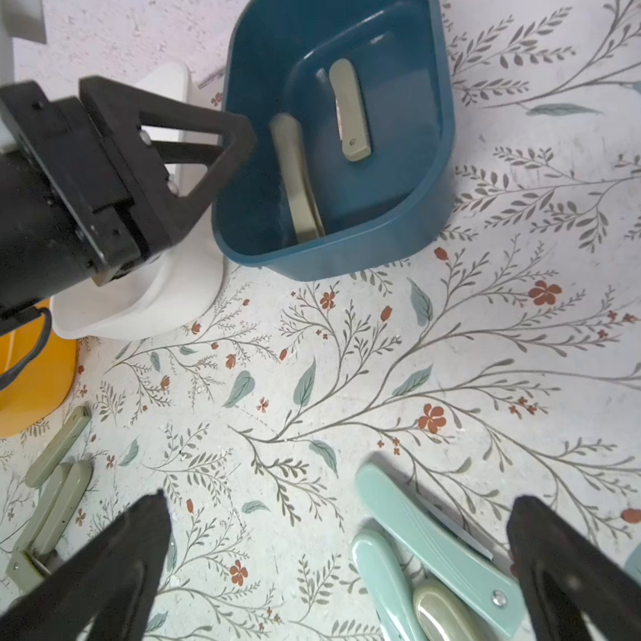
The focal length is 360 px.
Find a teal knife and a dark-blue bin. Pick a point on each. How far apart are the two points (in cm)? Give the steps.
Teal knife: pixel (491, 593), depth ≈ 17.5 cm
Dark-blue bin: pixel (384, 198), depth ≈ 26.5 cm
Offset across the image ≈ 21.0 cm
Depth offset = 26.5 − 17.5 = 9.0 cm
Distance = √(offset across the image² + depth offset²) = √(21.0² + 9.0²) = 22.8 cm
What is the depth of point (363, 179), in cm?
27.8
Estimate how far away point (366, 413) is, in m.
0.232
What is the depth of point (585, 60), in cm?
22.5
